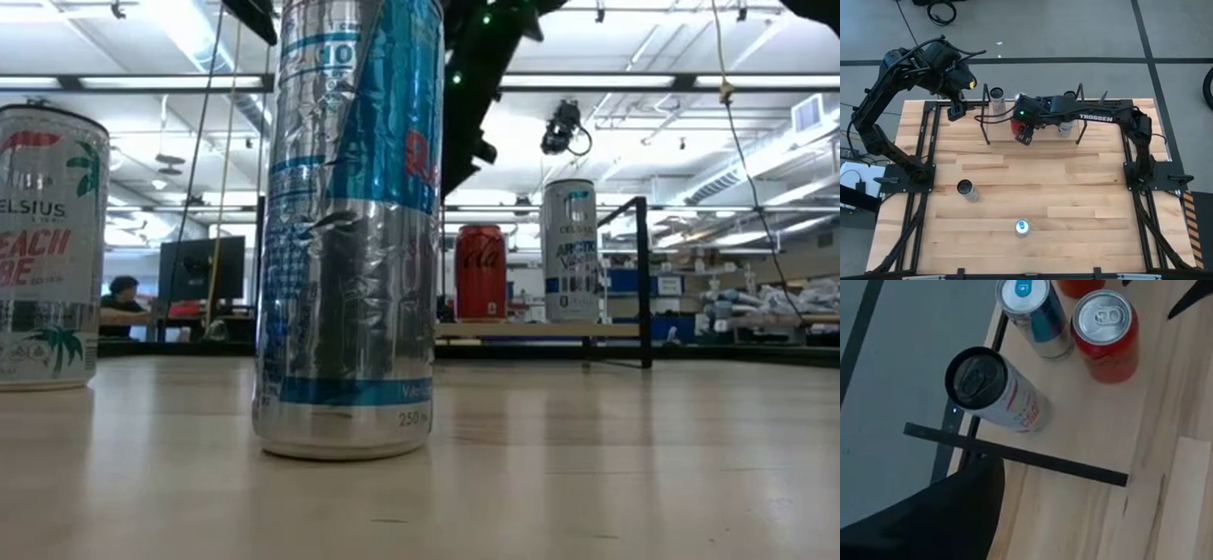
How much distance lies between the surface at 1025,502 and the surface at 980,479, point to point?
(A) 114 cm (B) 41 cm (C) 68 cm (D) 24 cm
B
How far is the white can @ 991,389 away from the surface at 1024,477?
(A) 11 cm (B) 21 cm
B
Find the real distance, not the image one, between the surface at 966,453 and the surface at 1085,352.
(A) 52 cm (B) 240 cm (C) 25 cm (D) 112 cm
C
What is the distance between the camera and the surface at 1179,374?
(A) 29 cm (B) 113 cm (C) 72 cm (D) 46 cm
D
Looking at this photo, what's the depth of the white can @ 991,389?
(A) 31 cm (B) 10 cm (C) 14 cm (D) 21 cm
A
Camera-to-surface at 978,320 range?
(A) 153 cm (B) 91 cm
A
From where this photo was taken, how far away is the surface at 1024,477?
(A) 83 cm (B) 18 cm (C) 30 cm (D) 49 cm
D
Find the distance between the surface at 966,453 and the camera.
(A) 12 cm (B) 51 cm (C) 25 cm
B
